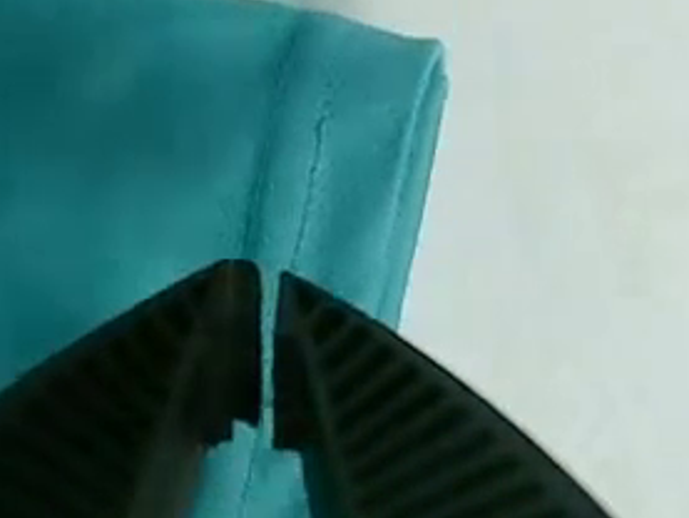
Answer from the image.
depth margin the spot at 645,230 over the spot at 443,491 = 0.087m
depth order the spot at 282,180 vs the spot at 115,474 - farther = The spot at 282,180
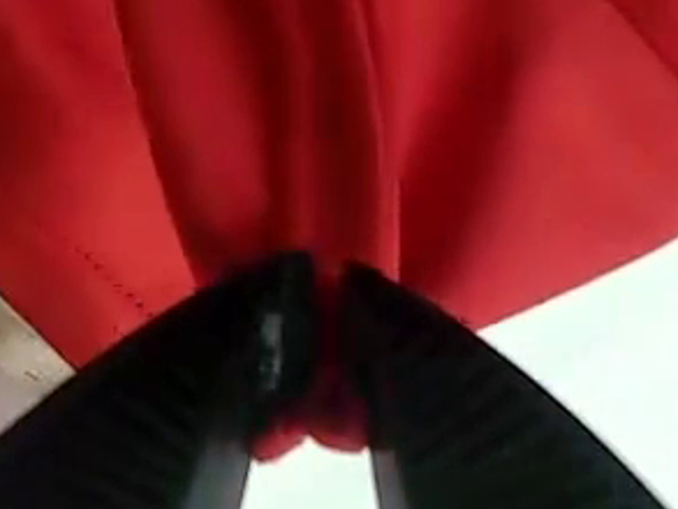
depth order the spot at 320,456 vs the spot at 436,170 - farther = The spot at 320,456
